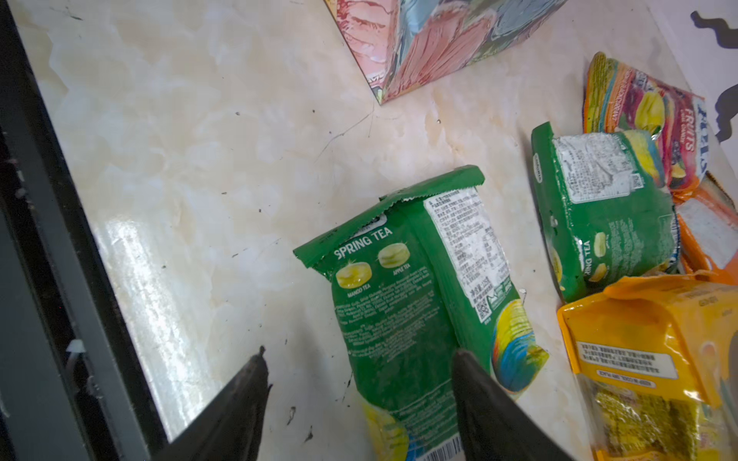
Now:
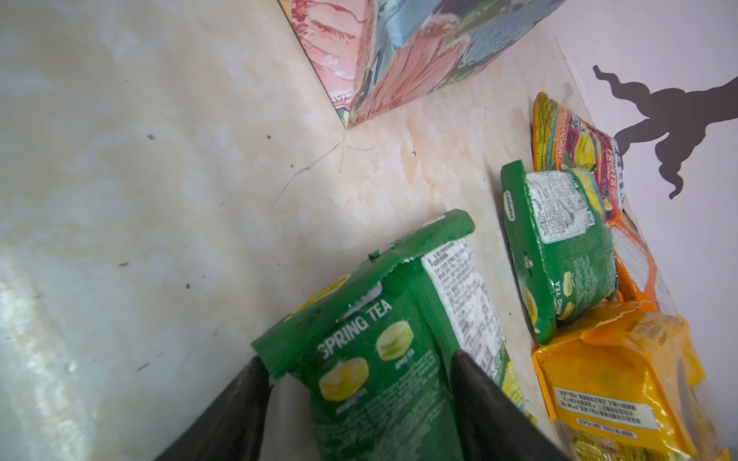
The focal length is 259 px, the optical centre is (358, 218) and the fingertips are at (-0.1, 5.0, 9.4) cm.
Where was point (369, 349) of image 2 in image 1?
[372, 258]
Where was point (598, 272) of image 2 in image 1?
[645, 238]
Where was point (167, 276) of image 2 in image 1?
[247, 202]
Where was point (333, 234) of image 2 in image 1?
[361, 185]
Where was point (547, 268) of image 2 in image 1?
[572, 226]
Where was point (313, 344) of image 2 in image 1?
[330, 250]
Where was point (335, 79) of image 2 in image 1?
[371, 63]
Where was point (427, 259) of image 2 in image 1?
[429, 202]
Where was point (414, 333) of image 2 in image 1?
[411, 253]
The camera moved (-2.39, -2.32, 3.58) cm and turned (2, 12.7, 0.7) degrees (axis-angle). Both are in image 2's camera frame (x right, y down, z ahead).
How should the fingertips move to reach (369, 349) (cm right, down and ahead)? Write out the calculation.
Same point in image 1: (372, 258)
Lens distortion: small
With the camera's turn undone = (372, 258) rotated by (-2, -12.7, -0.7) degrees = (315, 268)
Parallax in y = 268 - 349 = -81 px
Pixels from centre = 268 - 218 = 50 px
Depth = (focal length * move down - pixels from centre * move ahead) / parallax = (259 * (-2.32) - 50 * 3.58) / (-81) = (-600.88 - 179) / (-81) = -779.88 / (-81) = 9.6 cm
Right of the camera: about 0.4 cm
Down from the camera: about 4.6 cm
Offset = (right, down, depth) - fingertips = (0.4, 4.6, 9.6) - (-0.1, 5.0, 9.4) = (0.5, -0.4, 0.2) cm
Between the fingers? yes
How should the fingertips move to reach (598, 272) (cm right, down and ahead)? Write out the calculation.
Same point in image 1: (645, 238)
Lens distortion: small
With the camera's turn undone = (645, 238) rotated by (-2, -12.7, -0.7) degrees = (542, 240)
Parallax in x = 542 - 598 = -56 px
Pixels from centre = 542 - 358 = 184 px
Depth = (focal length * move right - pixels from centre * move ahead) / parallax = (259 * (-2.39) - 184 * 3.58) / (-56) = (-619.01 - 658.72) / (-56) = -1277.73 / (-56) = 22.8 cm
Right of the camera: about 21.3 cm
Down from the camera: about 4.5 cm
Offset = (right, down, depth) - fingertips = (21.3, 4.5, 22.8) - (-0.1, 5.0, 9.4) = (21.4, -0.5, 13.4) cm
Between the fingers? no
